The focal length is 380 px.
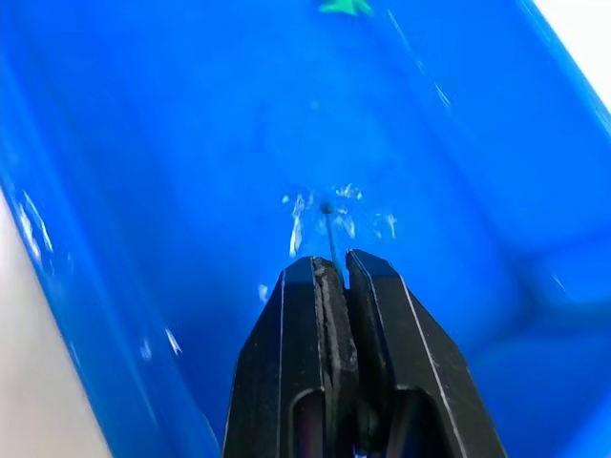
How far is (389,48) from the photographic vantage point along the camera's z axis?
206 millimetres

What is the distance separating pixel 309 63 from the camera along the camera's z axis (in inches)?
7.57

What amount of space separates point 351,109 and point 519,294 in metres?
0.126

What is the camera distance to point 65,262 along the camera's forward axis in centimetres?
7.8

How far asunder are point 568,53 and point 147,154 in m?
0.184

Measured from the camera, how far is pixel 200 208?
15.0 centimetres

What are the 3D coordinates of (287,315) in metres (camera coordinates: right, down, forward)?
(-0.003, 0.015, 0.066)

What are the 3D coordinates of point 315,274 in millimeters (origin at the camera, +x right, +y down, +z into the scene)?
(2, 10, 78)

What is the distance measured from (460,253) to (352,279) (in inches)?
4.84

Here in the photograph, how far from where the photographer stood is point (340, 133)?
0.610ft

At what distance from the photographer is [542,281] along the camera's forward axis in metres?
0.183

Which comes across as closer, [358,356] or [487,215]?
[358,356]

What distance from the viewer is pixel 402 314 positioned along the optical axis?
0.214ft

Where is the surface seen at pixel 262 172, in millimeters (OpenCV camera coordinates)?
(-19, -24, 162)

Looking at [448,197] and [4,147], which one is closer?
[4,147]

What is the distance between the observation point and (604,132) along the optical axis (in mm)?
153

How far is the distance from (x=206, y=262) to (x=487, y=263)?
136mm

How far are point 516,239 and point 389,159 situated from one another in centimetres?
7.6

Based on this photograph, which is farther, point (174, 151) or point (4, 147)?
point (174, 151)

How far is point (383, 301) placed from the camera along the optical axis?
2.63 inches

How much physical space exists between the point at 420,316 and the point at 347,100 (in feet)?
0.497
